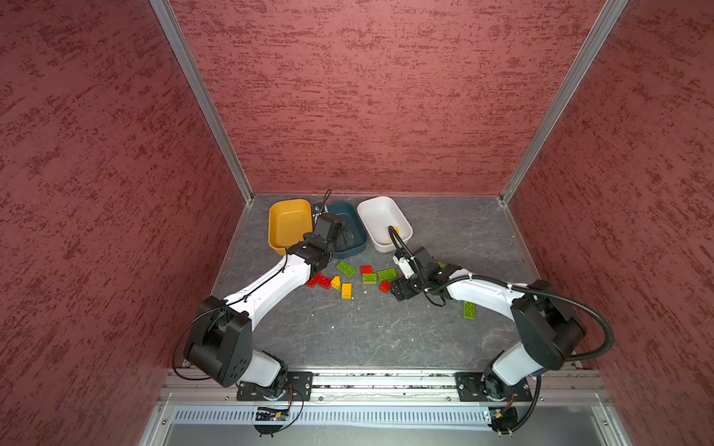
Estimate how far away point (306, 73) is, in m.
0.854
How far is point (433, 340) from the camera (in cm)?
84.1
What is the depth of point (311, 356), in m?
0.808
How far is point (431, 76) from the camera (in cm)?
85.8
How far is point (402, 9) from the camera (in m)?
0.722
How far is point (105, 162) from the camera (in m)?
0.578
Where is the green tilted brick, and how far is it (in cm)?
(342, 266), 98.5 cm
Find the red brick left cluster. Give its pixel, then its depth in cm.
(324, 283), 94.6 cm
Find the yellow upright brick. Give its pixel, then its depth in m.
(346, 288), 0.942 m
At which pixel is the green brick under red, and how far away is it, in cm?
(366, 278), 95.9 cm
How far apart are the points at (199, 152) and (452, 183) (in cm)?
100.5
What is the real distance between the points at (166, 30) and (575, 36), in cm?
116.7
